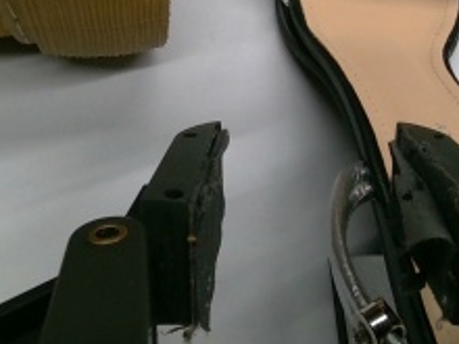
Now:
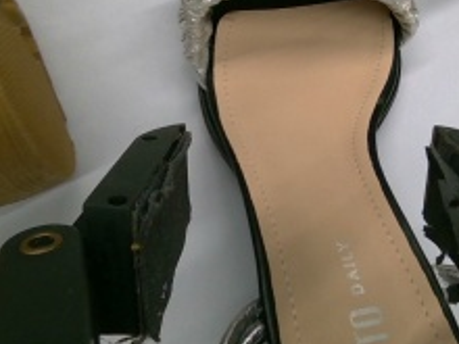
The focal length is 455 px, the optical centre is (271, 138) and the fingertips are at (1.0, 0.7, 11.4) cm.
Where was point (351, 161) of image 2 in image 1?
[433, 75]
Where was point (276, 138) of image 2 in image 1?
[361, 47]
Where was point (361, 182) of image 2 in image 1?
[447, 91]
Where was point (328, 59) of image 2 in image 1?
out of view
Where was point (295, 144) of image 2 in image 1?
[380, 54]
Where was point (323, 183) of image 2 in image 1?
[412, 85]
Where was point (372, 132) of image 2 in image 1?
[446, 59]
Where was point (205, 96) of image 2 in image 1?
[287, 10]
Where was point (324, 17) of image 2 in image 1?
out of view
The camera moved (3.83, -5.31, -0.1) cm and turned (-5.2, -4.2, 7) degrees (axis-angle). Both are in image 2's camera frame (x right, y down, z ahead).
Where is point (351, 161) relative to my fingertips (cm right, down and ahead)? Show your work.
Match in image 1: (433, 75)
Lens distortion: small
With the camera's turn undone = (433, 75) rotated by (5.2, 4.2, -7) degrees = (463, 7)
Shift in y = 7 - 161 = -154 px
Pixels from centre = 7 - 138 = -131 px
Depth = (focal length · move down - pixels from centre · move ahead) / shift = (455 · (-5.31) - (-131) · (-0.1)) / (-154) = (-2416.05 - 13.1) / (-154) = -2429.15 / (-154) = 15.8 cm
Right of the camera = (x - centre x) · depth / focal length = (351 - 271) · 15.8 / 455 = 2.8 cm
Down from the camera = (y - centre y) · depth / focal length = (161 - 138) · 15.8 / 455 = 0.8 cm
Offset = (right, down, depth) - fingertips = (2.8, 0.8, 15.8) - (1.0, 0.7, 11.4) = (1.8, 0.1, 4.4) cm
Between the fingers? no
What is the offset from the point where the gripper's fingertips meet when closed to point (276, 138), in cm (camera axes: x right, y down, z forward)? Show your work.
Match in image 1: (361, 47)
Lens distortion: small
With the camera's turn undone = (361, 47) rotated by (5.2, 4.2, -7) degrees = (384, -12)
Shift in y = -12 - 138 = -150 px
Pixels from centre = -12 - 138 = -150 px
Depth = (focal length · move down - pixels from centre · move ahead) / shift = (455 · (-5.31) - (-150) · (-0.1)) / (-150) = (-2416.05 - 15) / (-150) = -2431.05 / (-150) = 16.2 cm
Right of the camera = (x - centre x) · depth / focal length = (276 - 271) · 16.2 / 455 = 0.2 cm
Down from the camera = (y - centre y) · depth / focal length = (138 - 138) · 16.2 / 455 = 0.0 cm
Offset = (right, down, depth) - fingertips = (0.2, 0.0, 16.2) - (1.0, 0.7, 11.4) = (-0.8, -0.7, 4.8) cm
Between the fingers? no
